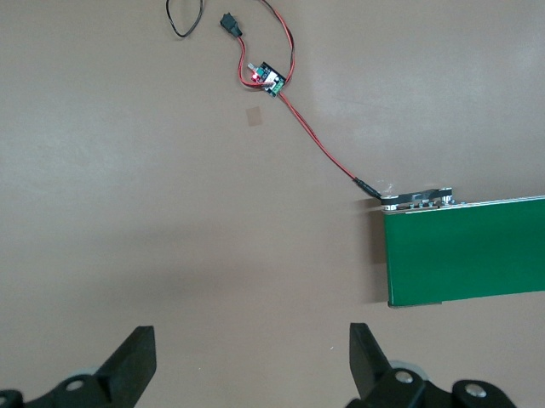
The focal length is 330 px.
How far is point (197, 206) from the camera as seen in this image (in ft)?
1.881

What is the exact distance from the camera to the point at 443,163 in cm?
55.8

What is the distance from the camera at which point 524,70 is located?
0.536 m

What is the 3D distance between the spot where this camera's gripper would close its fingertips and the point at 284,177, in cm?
41.8

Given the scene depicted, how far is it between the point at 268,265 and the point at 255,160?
0.186 meters

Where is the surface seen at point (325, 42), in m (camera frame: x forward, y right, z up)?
(0.535, 0.082, 0.269)

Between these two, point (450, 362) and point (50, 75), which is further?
point (450, 362)

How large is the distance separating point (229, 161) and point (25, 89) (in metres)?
0.360

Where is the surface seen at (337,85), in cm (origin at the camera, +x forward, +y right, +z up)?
(54.4, 10.3, 20.2)

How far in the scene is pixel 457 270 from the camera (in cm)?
51.0

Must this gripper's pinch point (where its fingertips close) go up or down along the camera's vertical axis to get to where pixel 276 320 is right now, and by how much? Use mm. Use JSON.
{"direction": "down", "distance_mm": 142}

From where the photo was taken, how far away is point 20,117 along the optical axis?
0.555 m

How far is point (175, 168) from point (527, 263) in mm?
584

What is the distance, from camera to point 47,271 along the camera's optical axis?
592 millimetres

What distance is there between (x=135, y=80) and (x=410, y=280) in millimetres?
552

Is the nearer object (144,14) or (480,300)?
(144,14)

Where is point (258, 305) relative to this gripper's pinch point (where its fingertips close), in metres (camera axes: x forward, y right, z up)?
(0.432, -0.020, -0.115)

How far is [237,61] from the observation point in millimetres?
540

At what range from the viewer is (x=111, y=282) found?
594 millimetres

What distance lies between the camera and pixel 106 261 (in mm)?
589

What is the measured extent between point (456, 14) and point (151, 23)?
0.493 metres

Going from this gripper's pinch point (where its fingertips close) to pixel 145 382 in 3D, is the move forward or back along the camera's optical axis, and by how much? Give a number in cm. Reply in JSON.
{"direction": "back", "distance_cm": 2.8}

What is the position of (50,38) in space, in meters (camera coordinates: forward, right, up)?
(0.537, -0.368, 0.278)

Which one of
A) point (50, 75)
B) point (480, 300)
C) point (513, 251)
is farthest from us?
point (480, 300)

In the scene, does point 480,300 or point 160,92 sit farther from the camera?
point 480,300

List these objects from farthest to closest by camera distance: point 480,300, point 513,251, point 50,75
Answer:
point 480,300
point 50,75
point 513,251

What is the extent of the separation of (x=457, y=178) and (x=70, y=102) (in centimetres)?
67.0
